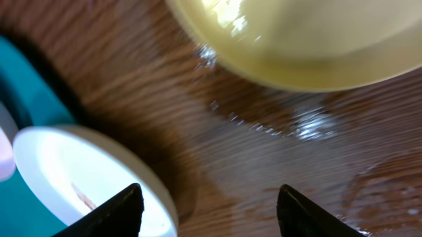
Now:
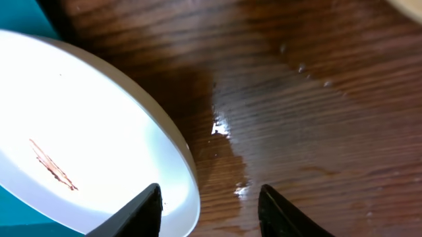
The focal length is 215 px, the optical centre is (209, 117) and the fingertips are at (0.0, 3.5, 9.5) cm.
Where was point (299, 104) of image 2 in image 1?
[241, 141]
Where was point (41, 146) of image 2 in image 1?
[78, 187]
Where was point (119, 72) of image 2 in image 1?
[114, 142]
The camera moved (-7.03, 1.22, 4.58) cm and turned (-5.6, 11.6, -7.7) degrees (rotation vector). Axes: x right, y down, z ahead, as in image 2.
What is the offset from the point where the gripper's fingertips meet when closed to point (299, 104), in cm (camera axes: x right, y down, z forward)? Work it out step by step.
Match in image 1: (241, 141)
Lens distortion: small
With the camera's turn undone = (241, 141) rotated by (5.6, -11.6, 7.7) degrees = (195, 121)
Shift in x = 195 − 299 = -104 px
Pixels from centre = 195 − 209 = -14 px
Depth = (focal length × move right − pixels from centre × move ahead) ÷ shift = (215 × (-7.03) − (-14) × 4.58) ÷ (-104) = (-1511.45 − (-64.12)) ÷ (-104) = -1447.33 ÷ (-104) = 13.9 cm
Right of the camera = (x − centre x) × depth ÷ focal length = (299 − 209) × 13.9 ÷ 215 = 5.8 cm
Down from the camera = (y − centre y) × depth ÷ focal length = (104 − 117) × 13.9 ÷ 215 = -0.8 cm
Offset = (right, down, depth) − fingertips = (5.8, -0.8, 13.9) − (0.0, 3.5, 9.5) = (5.8, -4.3, 4.4) cm
Would the fingertips close on that exact spot? no
